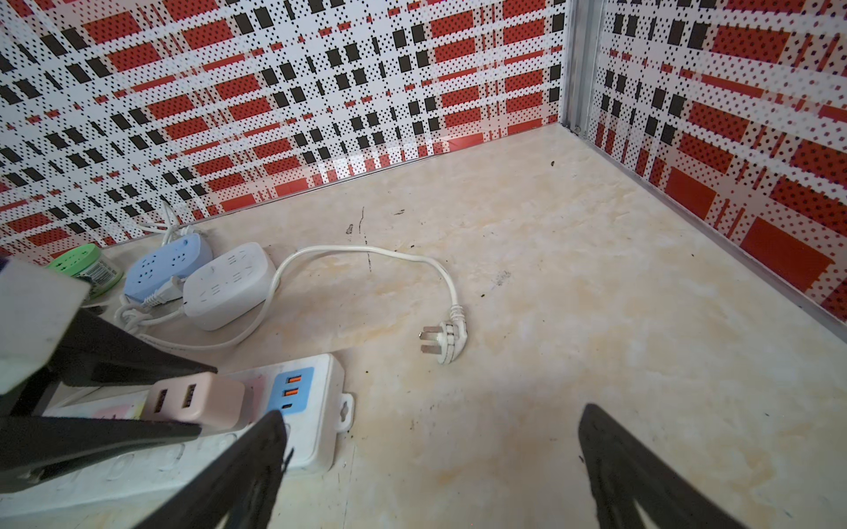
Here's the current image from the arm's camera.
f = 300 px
Determine whether the white power strip near (154, 469) is within 60 centimeters of the end-effector fingertips. Yes
